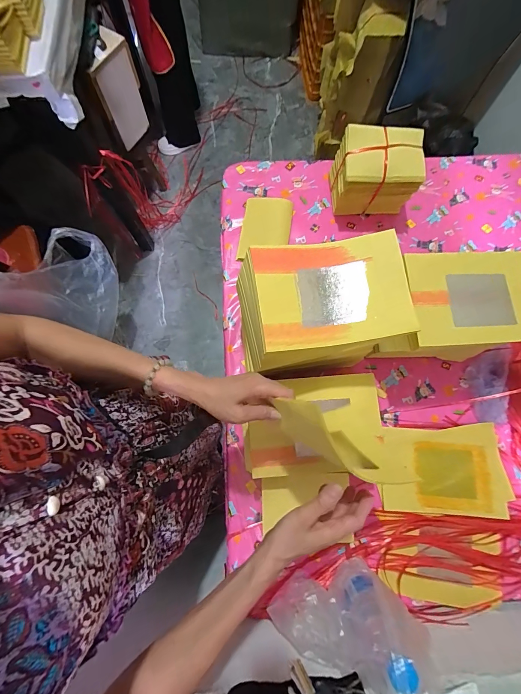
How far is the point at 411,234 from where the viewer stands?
733 mm

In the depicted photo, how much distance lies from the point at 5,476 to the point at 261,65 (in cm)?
228.2

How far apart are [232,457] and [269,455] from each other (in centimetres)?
13.5

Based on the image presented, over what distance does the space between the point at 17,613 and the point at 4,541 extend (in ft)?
0.13

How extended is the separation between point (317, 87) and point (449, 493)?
6.331 feet

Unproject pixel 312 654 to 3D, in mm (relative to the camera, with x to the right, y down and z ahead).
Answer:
(77, 453, 444)

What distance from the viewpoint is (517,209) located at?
2.433 ft

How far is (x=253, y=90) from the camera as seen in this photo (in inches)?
66.20

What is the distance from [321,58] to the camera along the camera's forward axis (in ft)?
4.67

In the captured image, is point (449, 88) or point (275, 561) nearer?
point (275, 561)

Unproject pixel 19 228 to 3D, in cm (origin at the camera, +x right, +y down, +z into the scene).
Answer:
(-84.5, -41.6, 105.8)

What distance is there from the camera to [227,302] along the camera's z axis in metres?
0.69

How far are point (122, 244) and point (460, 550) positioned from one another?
5.234 feet

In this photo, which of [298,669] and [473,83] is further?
[473,83]

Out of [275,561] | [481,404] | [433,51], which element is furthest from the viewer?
[433,51]

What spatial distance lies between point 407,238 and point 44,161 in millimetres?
1814

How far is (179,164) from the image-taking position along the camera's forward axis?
5.424ft

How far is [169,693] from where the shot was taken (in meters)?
0.30

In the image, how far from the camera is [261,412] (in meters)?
0.39

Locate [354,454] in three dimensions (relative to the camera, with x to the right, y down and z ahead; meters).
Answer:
(0.141, 0.160, 0.451)

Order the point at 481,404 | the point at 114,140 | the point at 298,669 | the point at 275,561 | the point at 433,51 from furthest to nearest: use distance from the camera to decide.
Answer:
the point at 114,140 → the point at 433,51 → the point at 481,404 → the point at 298,669 → the point at 275,561

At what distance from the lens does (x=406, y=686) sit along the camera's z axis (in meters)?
0.34

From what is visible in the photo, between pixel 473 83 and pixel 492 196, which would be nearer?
pixel 492 196
